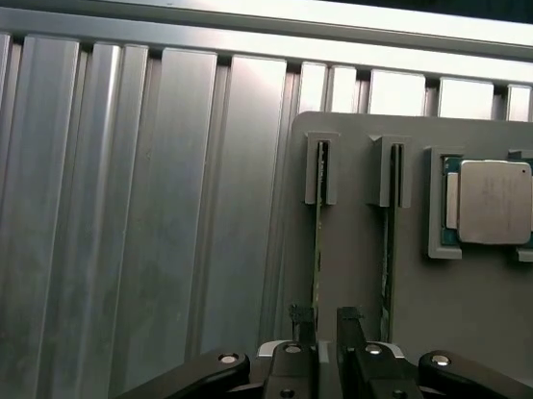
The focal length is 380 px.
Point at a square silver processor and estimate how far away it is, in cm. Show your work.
Location: (494, 211)
Edge pixels: (494, 161), (494, 244)
Apparent size = 244 - 161 = 83 px
Real size ≈ 4.3 cm
Distance from the camera = focal length · real size / apparent size = 380 · 4.3 / 83 = 19.7 cm
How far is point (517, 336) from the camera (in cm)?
20.5
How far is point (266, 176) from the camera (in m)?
0.214
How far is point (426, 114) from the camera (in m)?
0.217
